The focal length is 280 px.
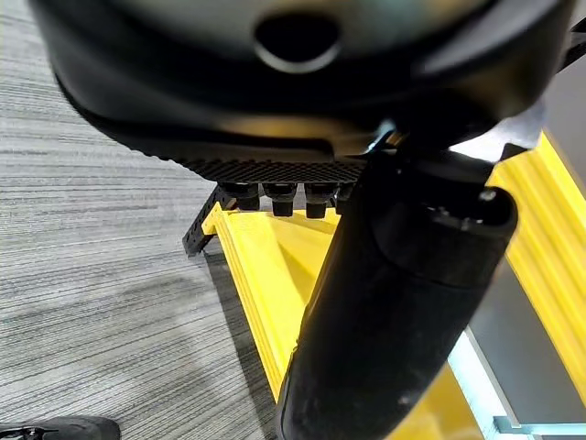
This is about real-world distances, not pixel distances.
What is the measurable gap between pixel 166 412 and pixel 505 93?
59.5 cm

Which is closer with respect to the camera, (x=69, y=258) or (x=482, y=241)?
(x=482, y=241)

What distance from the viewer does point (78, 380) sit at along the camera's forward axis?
1.395ft

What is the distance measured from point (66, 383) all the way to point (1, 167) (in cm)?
39.0

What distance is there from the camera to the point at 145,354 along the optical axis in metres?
0.483

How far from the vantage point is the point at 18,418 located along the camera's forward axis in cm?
37.3

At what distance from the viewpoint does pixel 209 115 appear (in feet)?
0.168

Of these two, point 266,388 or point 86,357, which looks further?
point 266,388

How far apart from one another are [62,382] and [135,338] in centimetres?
10.8

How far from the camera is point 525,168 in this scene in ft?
0.554

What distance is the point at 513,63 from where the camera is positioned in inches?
1.79

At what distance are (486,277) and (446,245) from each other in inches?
0.56

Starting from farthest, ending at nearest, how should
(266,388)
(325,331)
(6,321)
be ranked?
(266,388)
(6,321)
(325,331)

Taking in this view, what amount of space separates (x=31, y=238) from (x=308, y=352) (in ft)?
1.949

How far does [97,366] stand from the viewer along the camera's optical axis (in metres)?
0.444

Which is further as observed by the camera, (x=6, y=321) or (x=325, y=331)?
(x=6, y=321)

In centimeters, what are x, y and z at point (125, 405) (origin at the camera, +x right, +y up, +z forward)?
(-28.8, -27.9, 44.2)

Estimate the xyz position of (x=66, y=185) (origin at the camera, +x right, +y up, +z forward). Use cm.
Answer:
(-45.5, 8.5, 52.6)

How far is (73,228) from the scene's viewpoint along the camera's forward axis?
1.649 ft

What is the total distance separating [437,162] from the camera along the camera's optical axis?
0.069 meters

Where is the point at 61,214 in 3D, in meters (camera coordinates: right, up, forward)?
(-0.443, 0.029, 0.502)

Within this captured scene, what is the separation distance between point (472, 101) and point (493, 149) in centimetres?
2.0

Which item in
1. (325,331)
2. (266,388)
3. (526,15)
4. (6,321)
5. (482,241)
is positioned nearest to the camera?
(526,15)
